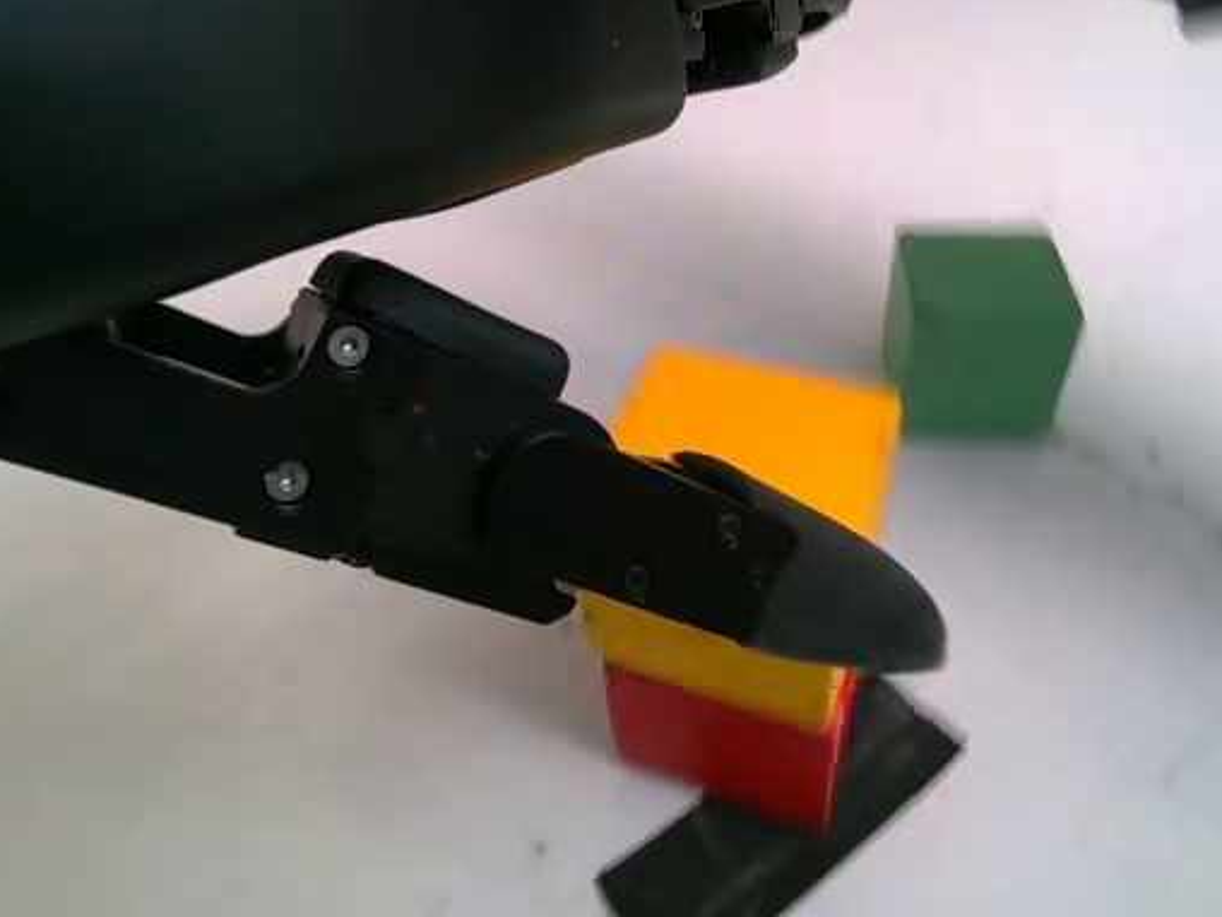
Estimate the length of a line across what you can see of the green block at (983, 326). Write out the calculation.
Real size ~ 5.8 cm
Endpoints: (979, 436), (987, 234)
Size in the image = sqrt((987 - 979)**2 + (436 - 234)**2) = 202 px
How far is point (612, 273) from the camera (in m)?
0.342
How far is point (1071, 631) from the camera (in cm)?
23.4
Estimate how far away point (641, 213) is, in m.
0.366
